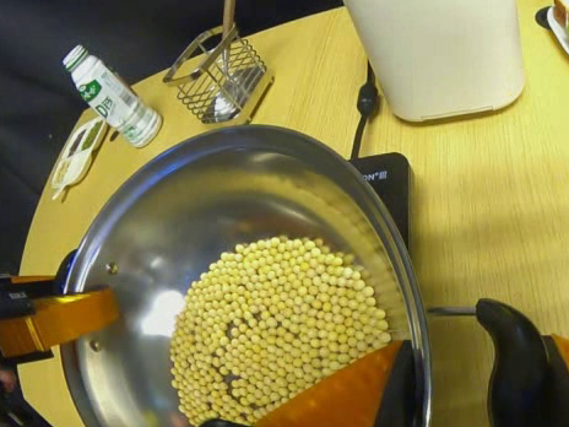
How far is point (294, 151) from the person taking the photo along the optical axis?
0.208m

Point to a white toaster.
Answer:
(432, 17)

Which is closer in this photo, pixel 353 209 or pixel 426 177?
pixel 353 209

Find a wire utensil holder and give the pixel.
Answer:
[221,74]

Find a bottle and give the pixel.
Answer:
(110, 98)

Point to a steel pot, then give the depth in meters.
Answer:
(202, 200), 0.269 meters

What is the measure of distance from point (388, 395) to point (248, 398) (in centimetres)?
14.1

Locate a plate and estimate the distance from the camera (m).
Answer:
(564, 39), 0.262 m

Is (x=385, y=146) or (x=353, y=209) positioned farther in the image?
(x=385, y=146)

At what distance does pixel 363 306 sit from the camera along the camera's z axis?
20.5cm

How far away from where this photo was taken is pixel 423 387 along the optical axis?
11.7 centimetres

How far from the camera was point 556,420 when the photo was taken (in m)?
0.080

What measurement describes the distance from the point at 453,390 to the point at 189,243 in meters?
0.205

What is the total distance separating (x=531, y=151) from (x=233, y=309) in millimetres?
254

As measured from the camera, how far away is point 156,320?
280mm

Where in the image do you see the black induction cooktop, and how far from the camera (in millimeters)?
(385,184), 257 millimeters

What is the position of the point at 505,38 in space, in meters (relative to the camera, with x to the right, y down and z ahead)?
(0.143, -0.140, 0.217)

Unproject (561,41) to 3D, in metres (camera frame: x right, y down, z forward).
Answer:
(0.240, -0.185, 0.265)

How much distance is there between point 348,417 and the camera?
3.83 inches

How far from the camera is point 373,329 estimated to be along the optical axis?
0.643 feet

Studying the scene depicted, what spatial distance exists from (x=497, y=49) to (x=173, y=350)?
337 mm

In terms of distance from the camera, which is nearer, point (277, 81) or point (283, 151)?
point (283, 151)

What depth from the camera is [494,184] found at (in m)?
0.259
